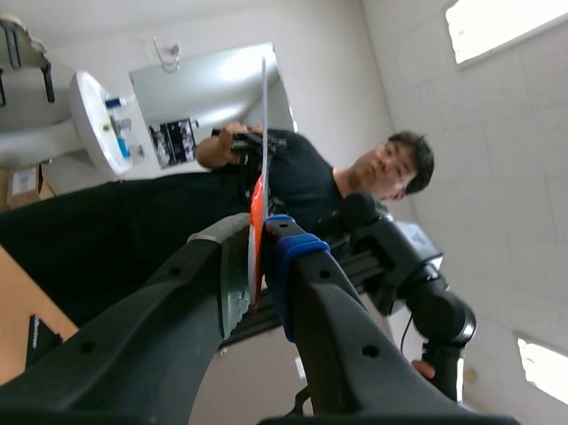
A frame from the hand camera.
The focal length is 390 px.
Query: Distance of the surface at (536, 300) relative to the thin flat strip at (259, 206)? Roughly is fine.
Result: 2.2 metres
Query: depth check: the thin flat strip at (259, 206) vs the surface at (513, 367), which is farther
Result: The surface at (513, 367)
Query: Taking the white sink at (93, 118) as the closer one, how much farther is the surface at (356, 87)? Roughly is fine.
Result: 0.6 metres
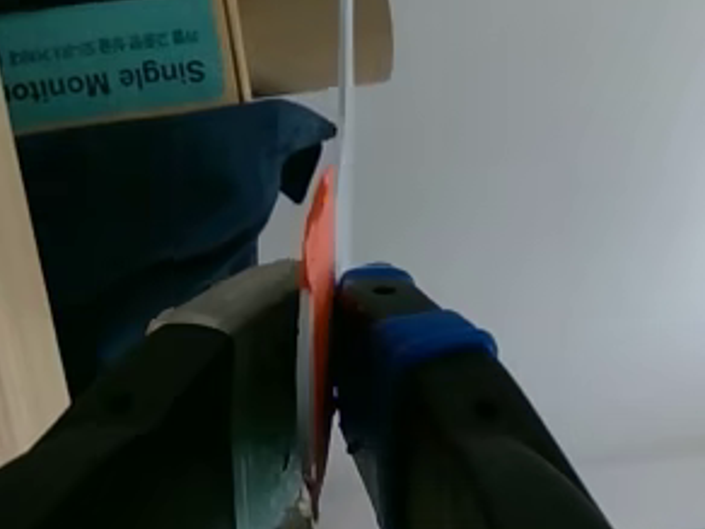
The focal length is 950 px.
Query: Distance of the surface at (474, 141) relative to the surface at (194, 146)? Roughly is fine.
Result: 0.9 metres
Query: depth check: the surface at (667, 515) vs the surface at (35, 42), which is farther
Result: The surface at (667, 515)
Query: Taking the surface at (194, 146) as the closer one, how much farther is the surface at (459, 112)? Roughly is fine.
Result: 0.8 metres
